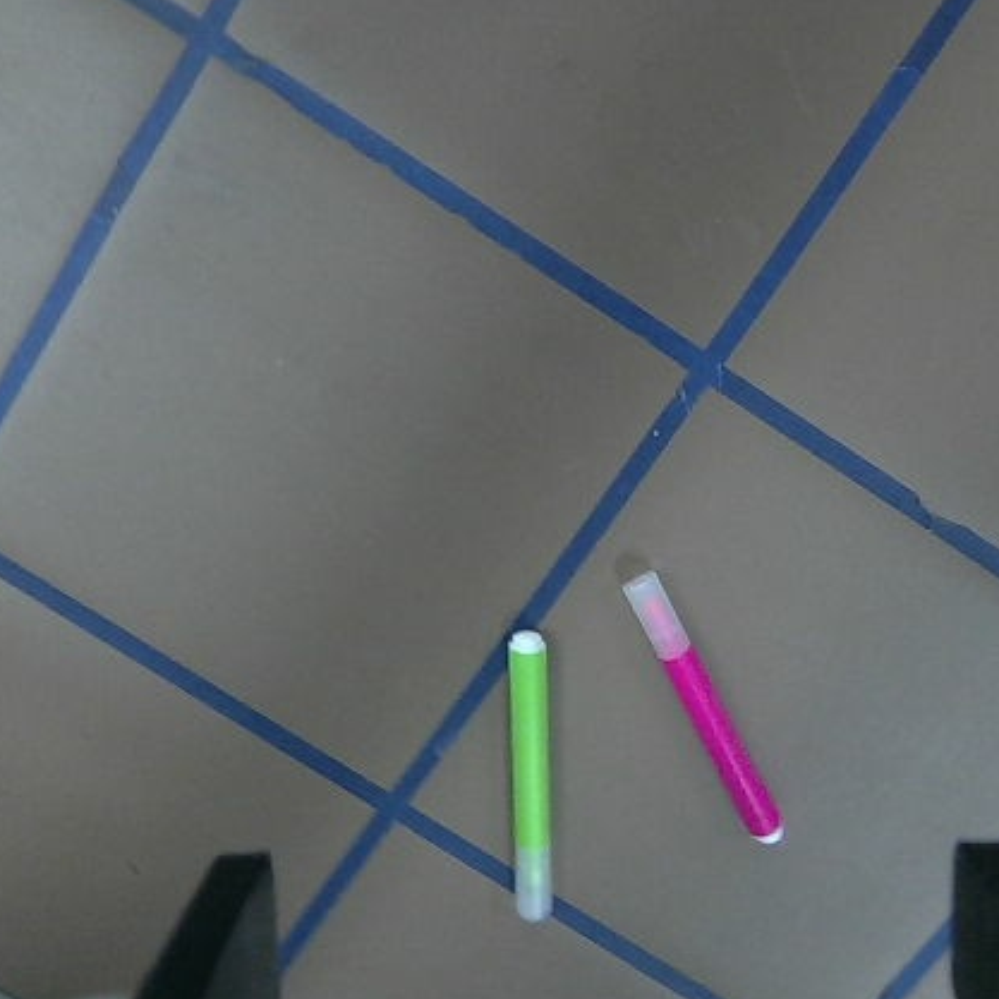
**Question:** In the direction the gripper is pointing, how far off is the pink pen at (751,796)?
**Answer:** 314 mm

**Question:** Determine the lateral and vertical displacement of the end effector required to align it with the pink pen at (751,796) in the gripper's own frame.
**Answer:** 85 mm to the right / 119 mm down

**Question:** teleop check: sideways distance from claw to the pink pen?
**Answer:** 85 mm to the right

